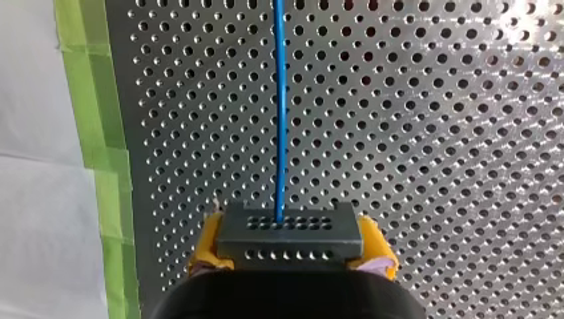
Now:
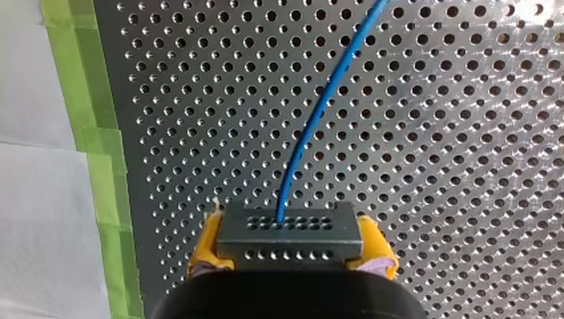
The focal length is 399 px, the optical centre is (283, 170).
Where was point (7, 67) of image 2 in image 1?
[21, 86]
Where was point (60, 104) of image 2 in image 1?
[71, 123]
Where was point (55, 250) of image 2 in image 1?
[57, 259]
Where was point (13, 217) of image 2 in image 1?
[19, 226]
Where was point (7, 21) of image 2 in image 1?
[23, 44]
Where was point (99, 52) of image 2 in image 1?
[111, 78]
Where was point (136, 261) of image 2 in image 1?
[136, 272]
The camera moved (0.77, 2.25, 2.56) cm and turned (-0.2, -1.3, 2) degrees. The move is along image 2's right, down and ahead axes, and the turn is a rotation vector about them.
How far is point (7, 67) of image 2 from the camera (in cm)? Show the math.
Match in image 1: (21, 86)
Lens distortion: small
Corrected for the turn = (21, 86) rotated by (0.2, 1.3, -2) degrees = (31, 95)
Parallax in y = 95 − 67 = 28 px
Pixels from centre = 95 − 170 = -75 px
Depth = (focal length × move down − pixels from centre × move ahead) ÷ parallax = (399 × 2.25 − (-75) × 2.56) ÷ 28 = (897.75 − (-192)) ÷ 28 = 1089.75 ÷ 28 = 38.9 cm
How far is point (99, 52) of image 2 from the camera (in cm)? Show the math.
Match in image 1: (111, 78)
Lens distortion: small
Corrected for the turn = (111, 78) rotated by (0.2, 1.3, -2) degrees = (118, 83)
Parallax in y = 83 − 52 = 31 px
Pixels from centre = 83 − 170 = -87 px
Depth = (focal length × move down − pixels from centre × move ahead) ÷ parallax = (399 × 2.25 − (-87) × 2.56) ÷ 31 = (897.75 − (-222.72)) ÷ 31 = 1120.47 ÷ 31 = 36.1 cm
